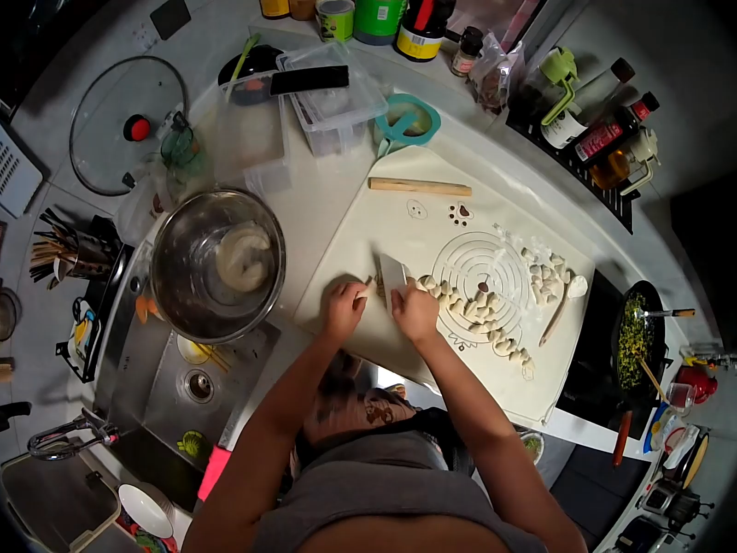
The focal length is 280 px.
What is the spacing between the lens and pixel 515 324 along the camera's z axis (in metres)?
0.615

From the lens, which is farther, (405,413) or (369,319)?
(369,319)

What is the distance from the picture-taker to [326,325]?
0.518 m

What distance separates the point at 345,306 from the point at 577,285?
604mm

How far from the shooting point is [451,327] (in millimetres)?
597

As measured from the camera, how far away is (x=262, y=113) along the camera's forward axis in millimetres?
599

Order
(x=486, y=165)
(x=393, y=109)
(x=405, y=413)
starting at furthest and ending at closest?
1. (x=486, y=165)
2. (x=393, y=109)
3. (x=405, y=413)

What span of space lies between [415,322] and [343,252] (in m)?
0.229

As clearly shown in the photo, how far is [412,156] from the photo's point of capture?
2.042 ft

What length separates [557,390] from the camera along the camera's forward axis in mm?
591

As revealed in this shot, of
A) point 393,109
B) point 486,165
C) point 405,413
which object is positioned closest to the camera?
point 405,413

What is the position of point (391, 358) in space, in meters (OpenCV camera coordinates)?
(0.049, 0.172, 0.578)

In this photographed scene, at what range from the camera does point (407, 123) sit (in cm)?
57.4

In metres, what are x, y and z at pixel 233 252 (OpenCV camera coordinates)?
(-0.270, -0.049, 0.524)

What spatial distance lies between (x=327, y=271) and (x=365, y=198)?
182 mm

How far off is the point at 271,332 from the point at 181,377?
0.450 metres

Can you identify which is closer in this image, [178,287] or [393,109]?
[178,287]

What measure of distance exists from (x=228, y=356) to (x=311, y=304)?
1.223 feet

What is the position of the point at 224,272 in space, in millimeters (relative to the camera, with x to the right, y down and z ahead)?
(-296, -10, 529)

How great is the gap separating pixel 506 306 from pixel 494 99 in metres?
0.476

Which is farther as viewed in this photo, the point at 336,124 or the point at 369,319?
the point at 369,319

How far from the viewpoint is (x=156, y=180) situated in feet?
1.484

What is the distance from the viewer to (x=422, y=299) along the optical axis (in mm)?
462
